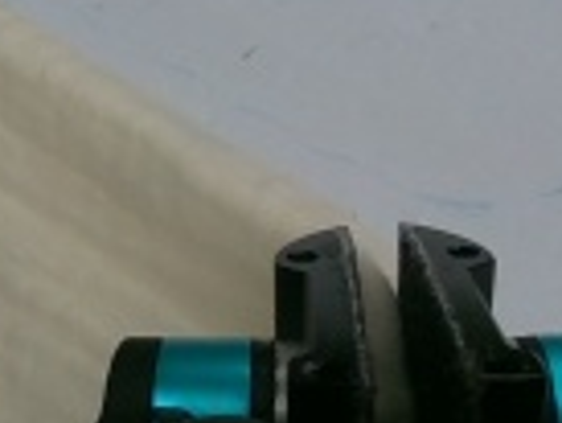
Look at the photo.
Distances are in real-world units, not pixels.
- need distance the point at column 445, row 260 to the point at column 244, row 396
Reply in plain English.
- The Euclidean distance from the point at column 445, row 260 to the point at column 244, row 396 measures 29 millimeters.
- Checking: how far is the point at column 445, row 260 from my camera right now? Reply in plain English.
- The camera depth at the point at column 445, row 260 is 96 millimeters.
- Please identify which of the point at column 100, row 232 and the point at column 260, row 6 is nearest the camera. Reply in plain English.
- Looking at the point at column 100, row 232 and the point at column 260, row 6, the camera sits closer to the point at column 100, row 232.
- How far apart are the point at column 334, row 330 and the point at column 260, row 6 in real space, point to point? Reply in plain English.
- distance from the point at column 334, row 330 to the point at column 260, row 6 is roughly 129 millimeters
- Give me the range from the camera to the point at column 334, row 330. Reply in plain English.
- The point at column 334, row 330 lies at roughly 83 millimeters from the camera.
- Work out how far the point at column 182, row 404 is from the camera's viewpoint. Reply in plain English.
- The point at column 182, row 404 is at a depth of 79 millimeters.
- Depth of the point at column 244, row 396 from the viewer? Reply in plain English.
- The camera is separated from the point at column 244, row 396 by 80 millimeters.
